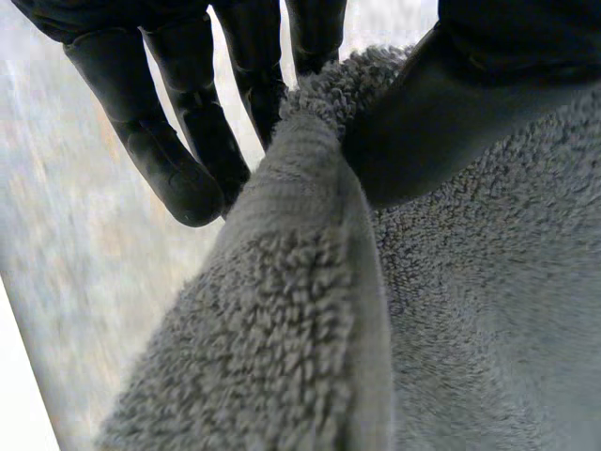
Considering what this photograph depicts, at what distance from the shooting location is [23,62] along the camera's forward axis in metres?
0.61

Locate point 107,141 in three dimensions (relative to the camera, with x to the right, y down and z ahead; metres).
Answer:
(-0.335, -0.151, 0.633)

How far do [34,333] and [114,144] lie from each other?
33.9 centimetres

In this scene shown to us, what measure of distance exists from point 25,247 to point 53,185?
0.365ft

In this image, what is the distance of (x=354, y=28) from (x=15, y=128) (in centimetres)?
64.4

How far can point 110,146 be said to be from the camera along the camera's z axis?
0.63 m

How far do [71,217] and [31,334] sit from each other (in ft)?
0.65

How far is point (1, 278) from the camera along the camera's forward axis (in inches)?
23.23

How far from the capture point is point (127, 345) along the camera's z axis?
0.62 m

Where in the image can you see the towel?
[310,309]

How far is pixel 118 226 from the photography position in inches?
24.85

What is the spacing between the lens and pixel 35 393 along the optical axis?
1.887 feet

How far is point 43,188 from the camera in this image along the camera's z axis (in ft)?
2.00

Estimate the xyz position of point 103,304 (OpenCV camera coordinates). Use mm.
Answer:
(-335, 129, 621)

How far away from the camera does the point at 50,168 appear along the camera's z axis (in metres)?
0.61
